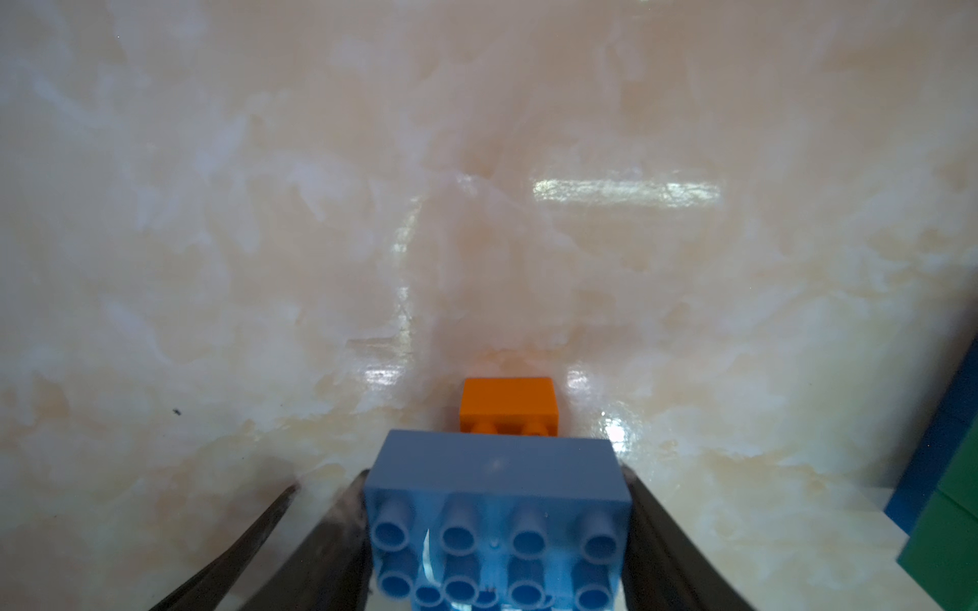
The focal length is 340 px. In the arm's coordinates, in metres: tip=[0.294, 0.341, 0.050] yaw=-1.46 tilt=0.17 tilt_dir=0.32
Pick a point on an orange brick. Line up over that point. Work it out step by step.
Orange brick: at (507, 406)
Where the gripper would land: (488, 496)
Gap right in the image: about 0.005 m
Gap up in the image: about 0.016 m
Image right, in the arm's axes = (cos(yaw), sin(yaw)) = (cos(-1.46), sin(-1.46)) = (0.111, -0.994)
Image up, in the arm's axes = (-sin(yaw), cos(yaw)) = (0.994, 0.111)
Move = gap right * image right + gap up * image up = 0.005 * (0.111, -0.994) + 0.016 * (0.994, 0.111) = (0.016, -0.003) m
New position = tip + move = (0.294, 0.341) + (0.016, -0.003) = (0.310, 0.338) m
Distance to move = sqrt(0.016^2 + (-0.003)^2) = 0.016 m
Lined up before moving (within 0.02 m)? 0.016 < 0.02, so yes
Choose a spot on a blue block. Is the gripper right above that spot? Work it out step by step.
Blue block: at (497, 516)
Where the gripper would land: (488, 496)
Gap right in the image: about 0.002 m
Gap up in the image: about 0.013 m (measured in the arm's xy plane; from this camera angle, the point appears below the landing spot)
Image right, in the arm's axes = (cos(yaw), sin(yaw)) = (cos(-1.46), sin(-1.46)) = (0.111, -0.994)
Image up, in the arm's axes = (-sin(yaw), cos(yaw)) = (0.994, 0.111)
Move = gap right * image right + gap up * image up = 0.002 * (0.111, -0.994) + 0.013 * (0.994, 0.111) = (0.013, -0.001) m
New position = tip + move = (0.294, 0.341) + (0.013, -0.001) = (0.307, 0.340) m
Distance to move = sqrt(0.013^2 + (-0.001)^2) = 0.013 m
Lined up (within 0.02 m)? 0.013 < 0.02, so yes
